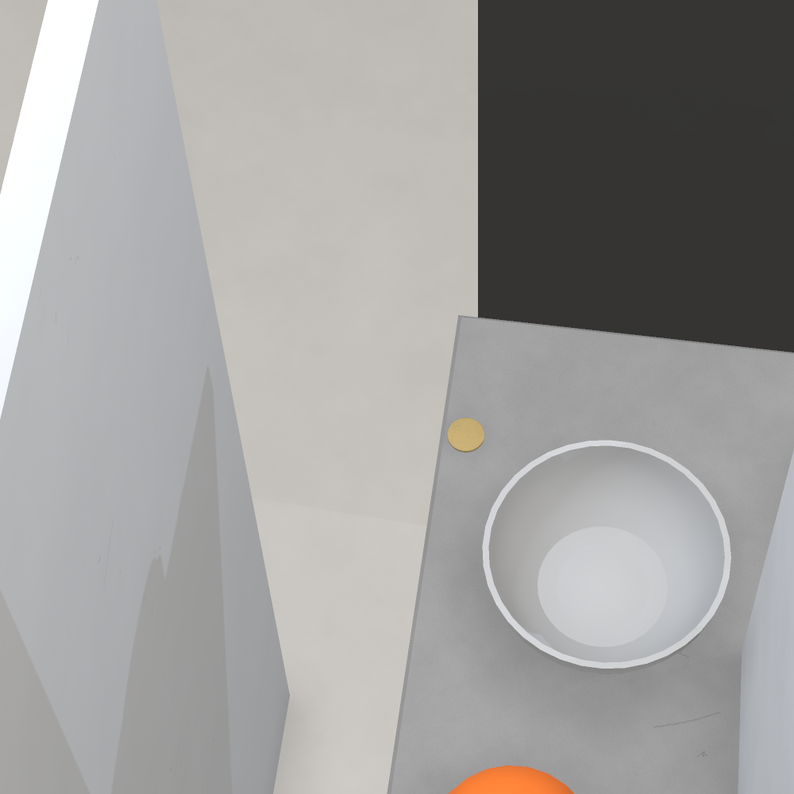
Please give distance of the surface at (250, 94) from the surface at (120, 711). Report lengths in feet. No need to be exact. Write numbers in words. Three feet
As seen in the photo, which lies farther from the camera: the surface at (413, 484) or the bowl at (606, 556)? The surface at (413, 484)
Estimate depth: the coin at (465, 434). Report lengths in feet. No need to be exact. Write numbers in words. Four feet
How much distance separates the camera from the surface at (250, 94), in feet? No need to be exact. Write numbers in words. Seven feet
Find the distance between the surface at (310, 121) and the camera. Report lengths in feet. No need to be exact. Write numbers in words. Seven feet
What's the camera depth reading for the surface at (751, 675), in feet? No need to be exact. Write numbers in words. Four feet
